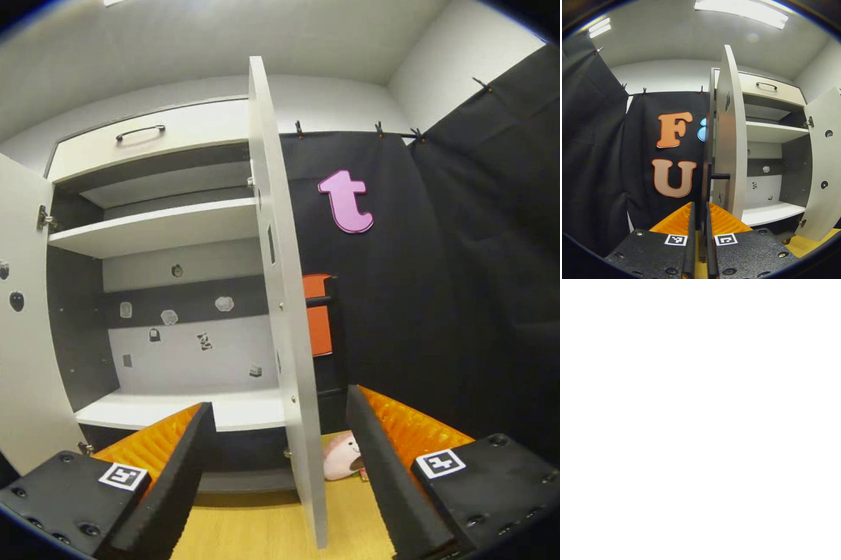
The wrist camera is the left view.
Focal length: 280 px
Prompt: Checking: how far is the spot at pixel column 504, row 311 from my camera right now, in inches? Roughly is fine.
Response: 26 inches

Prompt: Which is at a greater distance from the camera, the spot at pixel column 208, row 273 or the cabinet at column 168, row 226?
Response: the spot at pixel column 208, row 273

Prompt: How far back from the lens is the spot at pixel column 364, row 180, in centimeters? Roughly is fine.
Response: 84 centimeters

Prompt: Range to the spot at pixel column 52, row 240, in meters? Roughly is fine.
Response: 0.37 meters

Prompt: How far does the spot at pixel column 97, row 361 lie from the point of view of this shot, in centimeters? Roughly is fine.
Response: 49 centimeters

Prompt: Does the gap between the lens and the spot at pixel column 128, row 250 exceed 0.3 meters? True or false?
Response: true

